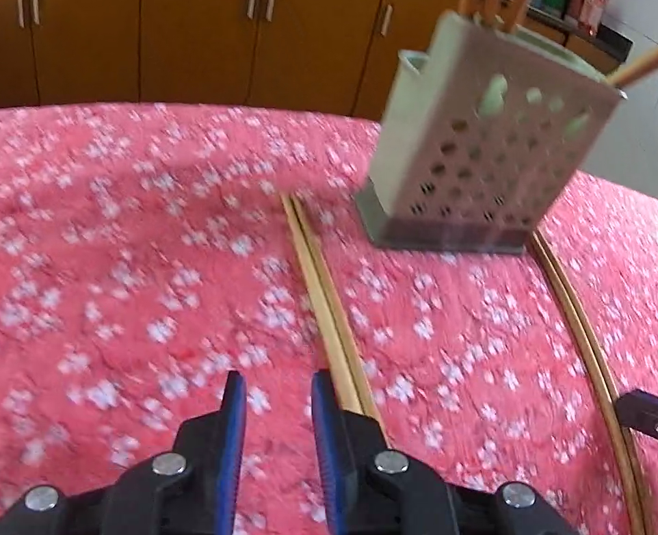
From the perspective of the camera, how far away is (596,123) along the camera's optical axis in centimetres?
20.5

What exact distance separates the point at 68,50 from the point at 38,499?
1.462 meters

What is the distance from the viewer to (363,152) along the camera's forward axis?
32.5 cm

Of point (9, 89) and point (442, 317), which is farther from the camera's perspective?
point (9, 89)

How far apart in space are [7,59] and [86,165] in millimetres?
1327

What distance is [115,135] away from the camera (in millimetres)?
272

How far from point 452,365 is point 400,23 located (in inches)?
53.26

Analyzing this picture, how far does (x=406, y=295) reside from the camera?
0.227 m

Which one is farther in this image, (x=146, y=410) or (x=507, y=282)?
(x=507, y=282)

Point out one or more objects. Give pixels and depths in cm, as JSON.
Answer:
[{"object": "grey perforated utensil holder", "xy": [479, 150], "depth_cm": 21.2}, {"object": "table", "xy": [7, 314], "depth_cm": 15.5}]

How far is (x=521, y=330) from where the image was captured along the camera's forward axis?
23.2 cm

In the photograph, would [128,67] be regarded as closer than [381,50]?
Yes

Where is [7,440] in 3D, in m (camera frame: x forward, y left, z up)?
(0.118, 0.124, -0.068)

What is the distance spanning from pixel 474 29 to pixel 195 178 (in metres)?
0.186

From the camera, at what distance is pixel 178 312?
0.184 m

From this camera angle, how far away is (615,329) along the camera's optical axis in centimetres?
26.2

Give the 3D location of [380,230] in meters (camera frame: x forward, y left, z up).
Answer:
(0.248, -0.031, 0.022)

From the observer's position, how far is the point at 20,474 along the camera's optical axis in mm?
112
